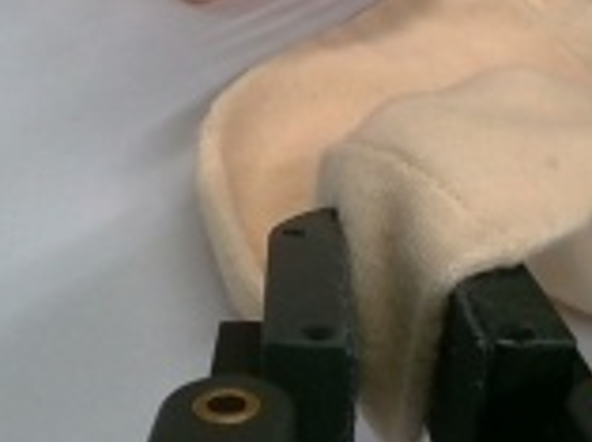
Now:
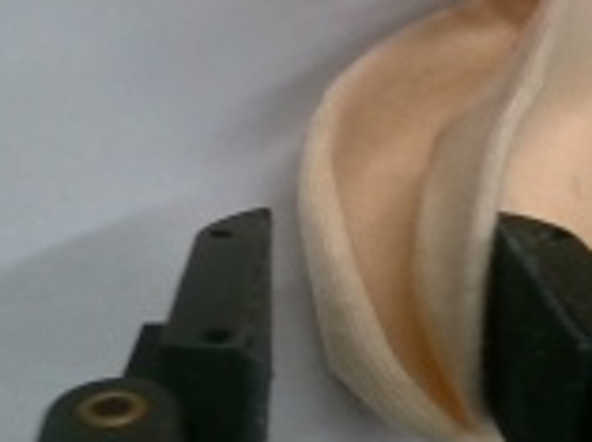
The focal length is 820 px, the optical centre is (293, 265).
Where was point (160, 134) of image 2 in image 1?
[85, 161]
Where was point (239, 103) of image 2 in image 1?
[145, 131]
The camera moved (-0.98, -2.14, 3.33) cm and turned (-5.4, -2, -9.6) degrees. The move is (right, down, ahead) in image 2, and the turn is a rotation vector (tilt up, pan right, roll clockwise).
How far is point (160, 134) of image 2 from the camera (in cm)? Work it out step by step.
In image 1: (85, 161)
Lens distortion: small
Corrected for the turn = (85, 161) rotated by (5.4, 2, 9.6) degrees = (138, 51)
Parallax in y = 51 - 134 = -83 px
Pixels from centre = 51 - 265 = -214 px
Depth = (focal length * move down - pixels from centre * move ahead) / parallax = (820 * (-2.14) - (-214) * 3.33) / (-83) = (-1754.8 - (-712.62)) / (-83) = -1042.18 / (-83) = 12.6 cm
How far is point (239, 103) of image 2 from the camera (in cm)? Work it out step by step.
In image 1: (145, 131)
Lens distortion: small
Corrected for the turn = (145, 131) rotated by (5.4, 2, 9.6) degrees = (203, 30)
Parallax in y = 30 - 103 = -73 px
Pixels from centre = 30 - 265 = -235 px
Depth = (focal length * move down - pixels from centre * move ahead) / parallax = (820 * (-2.14) - (-235) * 3.33) / (-73) = (-1754.8 - (-782.55)) / (-73) = -972.25 / (-73) = 13.3 cm
